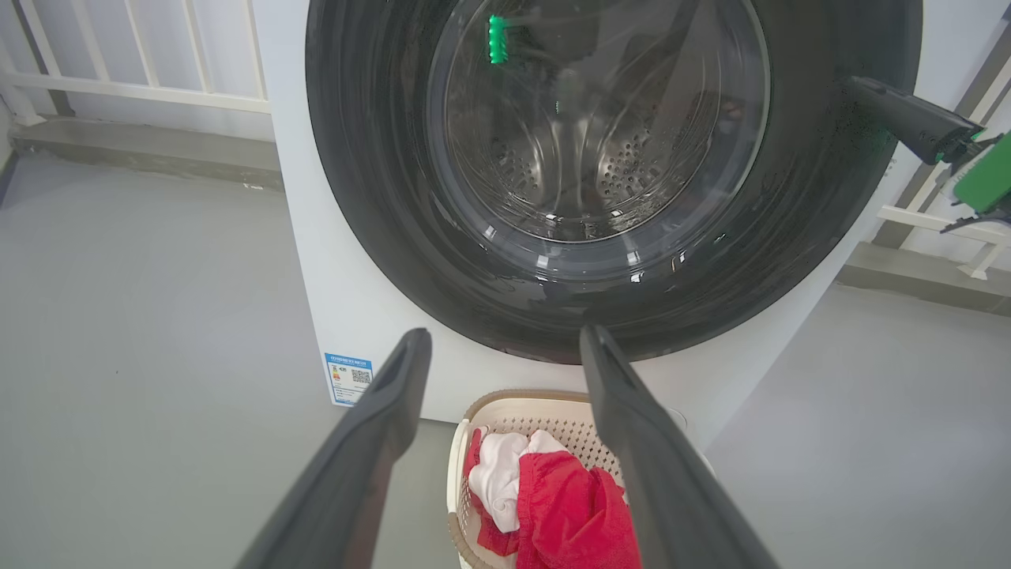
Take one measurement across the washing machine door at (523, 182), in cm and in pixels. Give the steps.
Physical size ≈ 47.8 cm
Edge pixels: (328, 182), (882, 182)
Apparent size = 882 - 328 = 554 px
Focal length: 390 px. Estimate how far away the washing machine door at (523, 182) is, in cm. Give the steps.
Depth = focal length × physical size / apparent size = 390 × 47.8 / 554 = 33.6 cm
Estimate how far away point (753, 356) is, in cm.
47.7
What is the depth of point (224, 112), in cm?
127.5
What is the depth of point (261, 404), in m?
0.62
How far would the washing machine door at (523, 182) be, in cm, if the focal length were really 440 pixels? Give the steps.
Depth = focal length × physical size / apparent size = 440 × 47.8 / 554 = 38.0 cm
